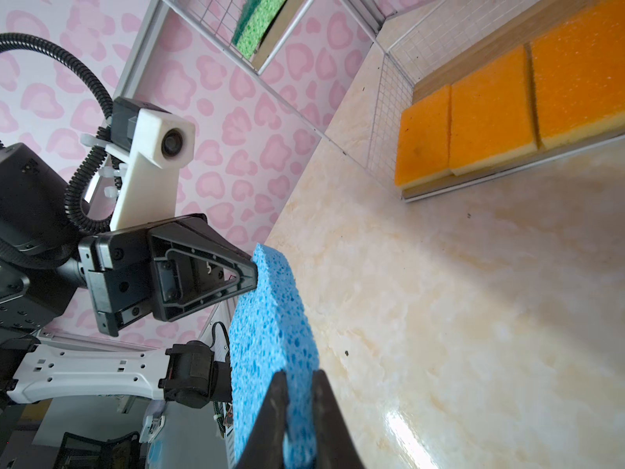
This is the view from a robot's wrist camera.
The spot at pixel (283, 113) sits 66.6 cm from the camera.
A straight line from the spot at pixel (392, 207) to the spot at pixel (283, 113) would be 42.4 cm long.
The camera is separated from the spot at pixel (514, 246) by 25.1 cm.
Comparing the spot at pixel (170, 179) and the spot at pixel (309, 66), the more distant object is the spot at pixel (309, 66).
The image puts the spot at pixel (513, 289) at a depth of 24.0 cm.
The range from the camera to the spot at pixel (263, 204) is 73.3 cm.
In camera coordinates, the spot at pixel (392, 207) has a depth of 38.1 cm.
